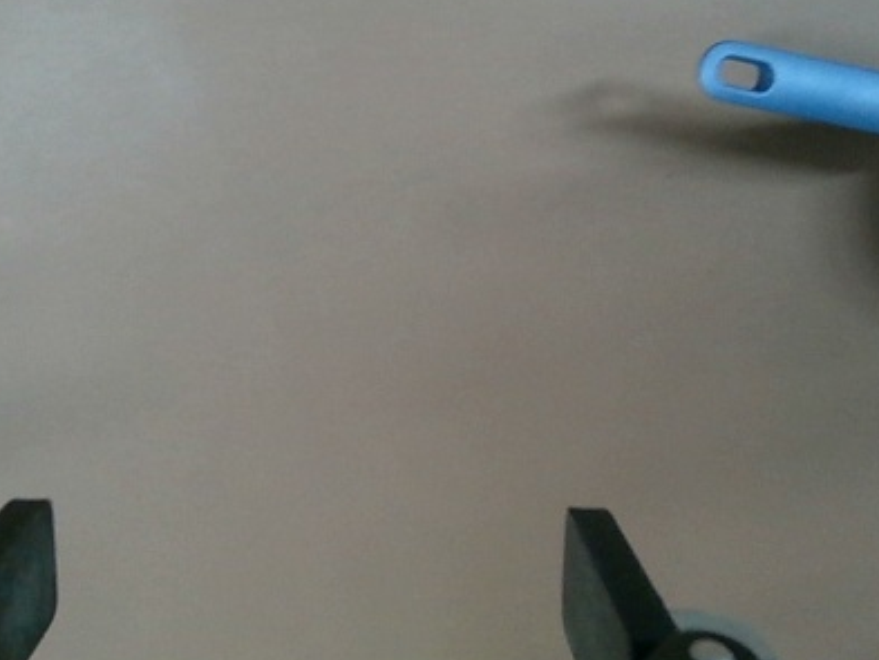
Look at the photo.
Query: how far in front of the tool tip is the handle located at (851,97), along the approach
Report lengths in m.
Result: Estimated 0.271 m.
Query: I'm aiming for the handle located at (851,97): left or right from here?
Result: Going by the photo, right.
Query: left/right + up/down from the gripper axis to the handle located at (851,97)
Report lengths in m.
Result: Shift 0.250 m to the right and 0.104 m up.
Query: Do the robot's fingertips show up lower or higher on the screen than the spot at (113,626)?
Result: The robot's fingertips are higher in the frame.
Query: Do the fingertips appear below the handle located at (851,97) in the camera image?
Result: Yes.
